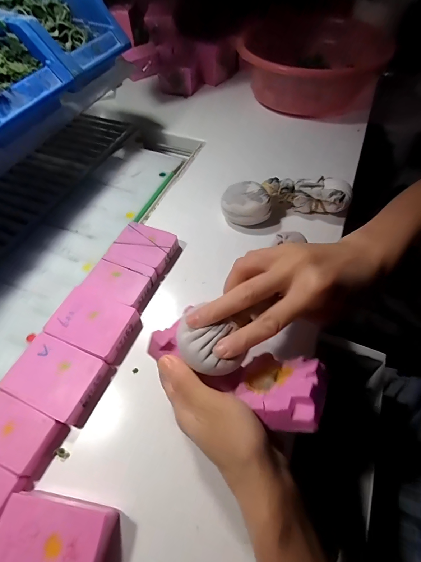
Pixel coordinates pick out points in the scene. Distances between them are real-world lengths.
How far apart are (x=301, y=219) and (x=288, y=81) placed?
24.4cm

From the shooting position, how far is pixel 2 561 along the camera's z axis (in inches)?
7.37

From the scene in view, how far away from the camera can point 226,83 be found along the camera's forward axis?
0.601 meters

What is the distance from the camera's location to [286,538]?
165 millimetres

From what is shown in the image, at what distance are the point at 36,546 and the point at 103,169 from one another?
1.433 ft

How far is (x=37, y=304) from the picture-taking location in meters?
0.319

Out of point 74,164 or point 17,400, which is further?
point 74,164

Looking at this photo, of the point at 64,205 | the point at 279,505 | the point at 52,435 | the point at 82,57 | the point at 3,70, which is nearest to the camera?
the point at 279,505

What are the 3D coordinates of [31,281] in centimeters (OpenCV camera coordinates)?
(-20.8, 0.1, 33.5)

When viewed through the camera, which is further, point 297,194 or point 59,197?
point 59,197

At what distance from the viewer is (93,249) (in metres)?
0.360

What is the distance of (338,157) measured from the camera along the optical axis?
57.4cm

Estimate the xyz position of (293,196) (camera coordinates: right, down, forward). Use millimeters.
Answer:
(110, -112, 374)

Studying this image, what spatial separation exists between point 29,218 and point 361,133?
0.557 meters

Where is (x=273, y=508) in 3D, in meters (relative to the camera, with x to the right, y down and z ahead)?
(0.037, 0.133, 0.166)

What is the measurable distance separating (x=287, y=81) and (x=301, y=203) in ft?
0.752

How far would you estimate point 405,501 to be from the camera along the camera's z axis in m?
0.295

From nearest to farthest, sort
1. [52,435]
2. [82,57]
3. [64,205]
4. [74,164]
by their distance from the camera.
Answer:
[52,435] → [82,57] → [64,205] → [74,164]

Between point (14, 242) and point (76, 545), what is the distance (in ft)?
1.120

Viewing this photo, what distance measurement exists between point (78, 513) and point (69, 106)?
16.73 inches

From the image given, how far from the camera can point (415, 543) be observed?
276mm

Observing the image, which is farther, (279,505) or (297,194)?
(297,194)

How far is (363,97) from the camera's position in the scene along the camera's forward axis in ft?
1.610
